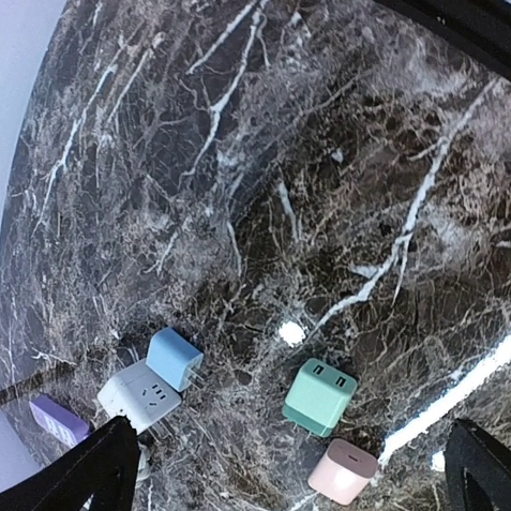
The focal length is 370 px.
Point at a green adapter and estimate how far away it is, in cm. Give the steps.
Pixel: (319, 395)
Endpoints: (293, 383), (343, 411)
Size in the image = sqrt((343 - 293)**2 + (411 - 383)**2) = 57 px
Actual size ~ 4.0 cm
Depth = focal length * actual size / size in the image = 370 * 4.0 / 57 = 26.0 cm
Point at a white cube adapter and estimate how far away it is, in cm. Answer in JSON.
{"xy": [136, 393], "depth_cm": 30.2}
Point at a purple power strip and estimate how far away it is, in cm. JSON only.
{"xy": [62, 423], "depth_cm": 44.7}
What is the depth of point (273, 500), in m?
0.319
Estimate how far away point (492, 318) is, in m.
0.205
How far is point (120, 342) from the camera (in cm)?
36.8
